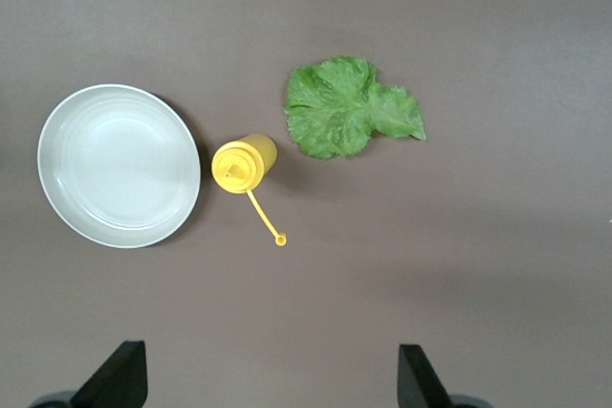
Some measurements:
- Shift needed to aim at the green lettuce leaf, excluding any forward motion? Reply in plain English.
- Shift it 0.065 m to the right and 0.123 m up.
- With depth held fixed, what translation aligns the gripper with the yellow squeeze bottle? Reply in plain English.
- The move is 0.040 m to the left and 0.063 m up.
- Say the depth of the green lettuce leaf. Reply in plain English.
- It's about 0.497 m away.
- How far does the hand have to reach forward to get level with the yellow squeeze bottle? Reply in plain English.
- 0.223 m from the fingertips.
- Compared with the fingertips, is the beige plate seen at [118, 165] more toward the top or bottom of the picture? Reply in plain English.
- The beige plate seen at [118, 165] is closer to the top edge than the fingertips.
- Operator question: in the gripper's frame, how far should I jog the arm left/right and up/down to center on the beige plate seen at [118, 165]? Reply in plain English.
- In the gripper's frame, pointing the fingers straight at the beige plate seen at [118, 165] calls for a shift of 0.216 m to the left and 0.057 m up.
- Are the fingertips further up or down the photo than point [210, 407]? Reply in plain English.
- In the photo, the fingertips appear further up.
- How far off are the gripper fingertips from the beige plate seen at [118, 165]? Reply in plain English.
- I estimate 0.439 m.
